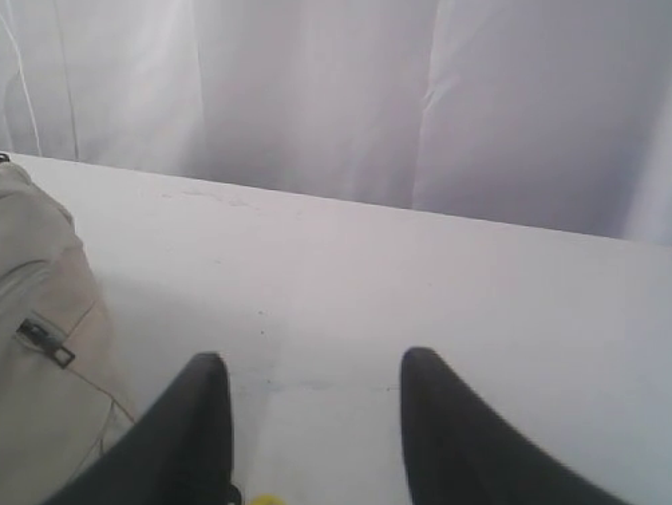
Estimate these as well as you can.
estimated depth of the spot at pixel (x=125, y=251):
59.6 centimetres.
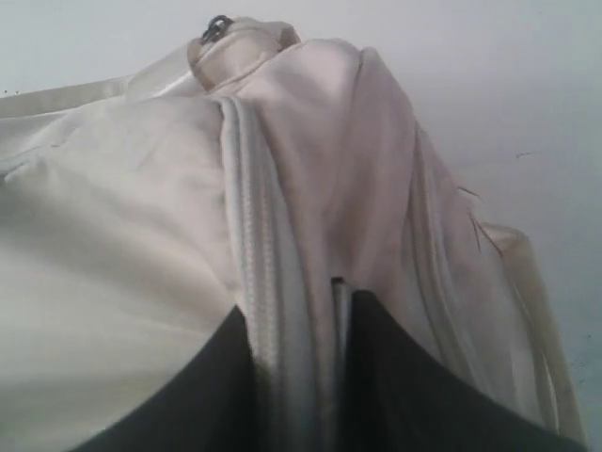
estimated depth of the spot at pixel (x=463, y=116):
34.2 centimetres.
